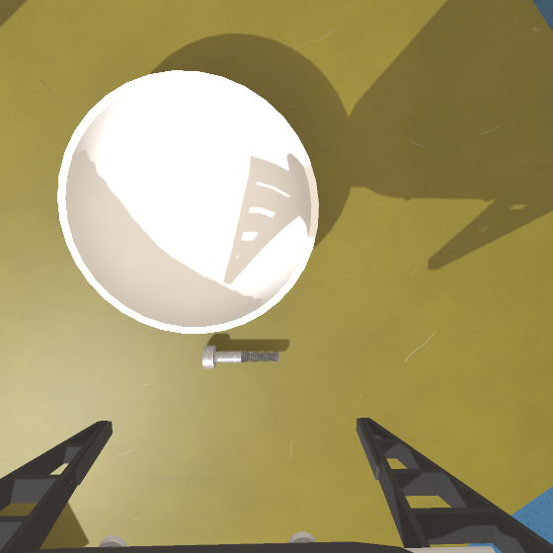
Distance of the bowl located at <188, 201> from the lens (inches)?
7.1
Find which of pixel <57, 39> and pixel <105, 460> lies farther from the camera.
pixel <105, 460>
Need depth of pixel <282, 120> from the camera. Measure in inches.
5.9
